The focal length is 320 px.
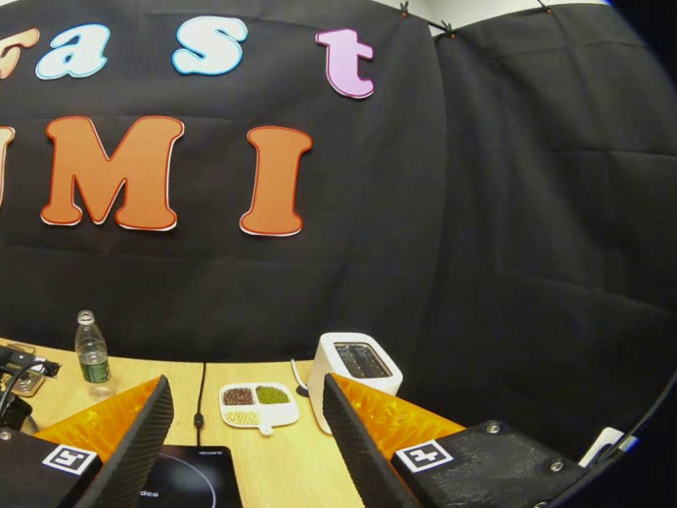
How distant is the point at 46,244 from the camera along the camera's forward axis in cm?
43.1

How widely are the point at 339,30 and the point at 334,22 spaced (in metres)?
0.04

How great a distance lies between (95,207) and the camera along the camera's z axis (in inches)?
18.31

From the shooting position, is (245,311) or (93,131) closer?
(93,131)

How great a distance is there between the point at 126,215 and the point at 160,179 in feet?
0.36

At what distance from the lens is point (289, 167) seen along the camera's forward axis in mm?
629

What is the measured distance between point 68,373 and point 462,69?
4.585ft

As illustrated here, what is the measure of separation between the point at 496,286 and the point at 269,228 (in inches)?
22.92

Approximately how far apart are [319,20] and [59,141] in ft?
2.38

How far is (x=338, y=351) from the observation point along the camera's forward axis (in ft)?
1.59

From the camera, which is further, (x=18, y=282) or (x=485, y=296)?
(x=485, y=296)

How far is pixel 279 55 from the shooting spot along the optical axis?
572mm

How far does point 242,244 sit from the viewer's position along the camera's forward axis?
624mm

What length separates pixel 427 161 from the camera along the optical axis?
0.79 m

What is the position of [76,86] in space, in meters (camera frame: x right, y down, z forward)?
(-0.510, -0.410, 0.386)

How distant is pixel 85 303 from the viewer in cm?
50.4

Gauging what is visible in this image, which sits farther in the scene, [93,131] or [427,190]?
[427,190]

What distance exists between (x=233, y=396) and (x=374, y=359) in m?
0.29

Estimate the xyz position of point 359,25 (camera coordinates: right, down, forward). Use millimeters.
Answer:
(124, -708, 659)

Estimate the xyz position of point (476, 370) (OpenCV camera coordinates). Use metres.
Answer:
(0.392, 0.339, 0.724)

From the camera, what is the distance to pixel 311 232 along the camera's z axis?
0.69m
